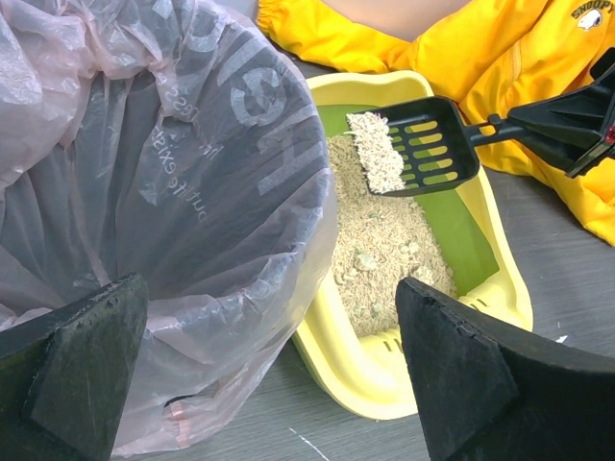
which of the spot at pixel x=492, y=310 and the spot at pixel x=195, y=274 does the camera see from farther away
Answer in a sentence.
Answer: Of the pair the spot at pixel x=492, y=310 and the spot at pixel x=195, y=274, the one farther out is the spot at pixel x=492, y=310.
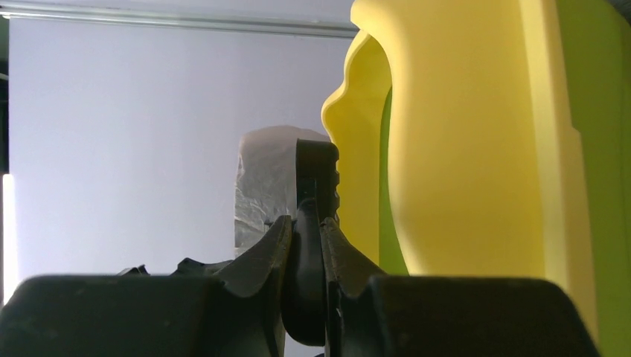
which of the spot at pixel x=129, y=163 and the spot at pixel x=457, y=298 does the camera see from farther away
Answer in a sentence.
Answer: Of the pair the spot at pixel x=129, y=163 and the spot at pixel x=457, y=298, the one farther out is the spot at pixel x=129, y=163.
